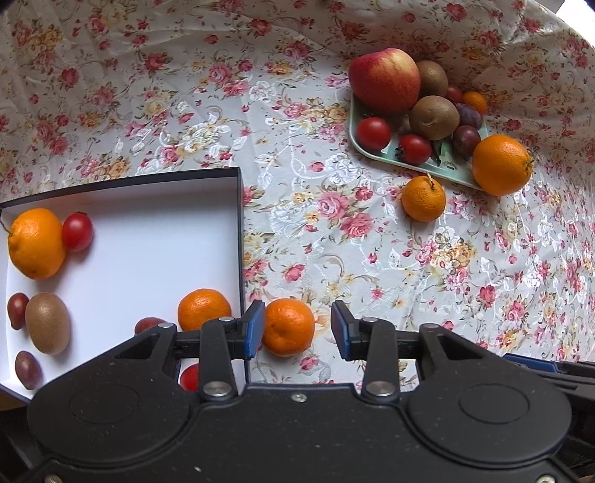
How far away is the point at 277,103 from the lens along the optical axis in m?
0.274

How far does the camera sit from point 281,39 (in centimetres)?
26.1

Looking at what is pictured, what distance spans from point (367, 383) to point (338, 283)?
168 millimetres

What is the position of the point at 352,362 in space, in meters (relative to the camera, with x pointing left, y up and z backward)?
(-0.043, -0.100, -0.213)

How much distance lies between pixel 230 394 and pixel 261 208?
0.641ft

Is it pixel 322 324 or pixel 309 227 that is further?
pixel 309 227

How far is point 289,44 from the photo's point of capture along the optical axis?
0.268 m

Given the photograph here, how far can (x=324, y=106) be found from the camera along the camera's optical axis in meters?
0.278

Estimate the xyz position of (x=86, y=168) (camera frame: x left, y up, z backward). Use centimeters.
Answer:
(24.6, 8.4, -24.0)

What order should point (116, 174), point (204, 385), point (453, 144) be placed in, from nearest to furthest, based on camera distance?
point (204, 385)
point (116, 174)
point (453, 144)

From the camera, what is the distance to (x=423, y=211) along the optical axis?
0.749 feet

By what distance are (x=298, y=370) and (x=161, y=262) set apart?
14.6cm

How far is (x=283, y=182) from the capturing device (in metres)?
0.249

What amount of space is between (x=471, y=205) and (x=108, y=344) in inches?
15.44

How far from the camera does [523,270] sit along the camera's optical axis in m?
0.247

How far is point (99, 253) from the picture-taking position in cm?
21.4
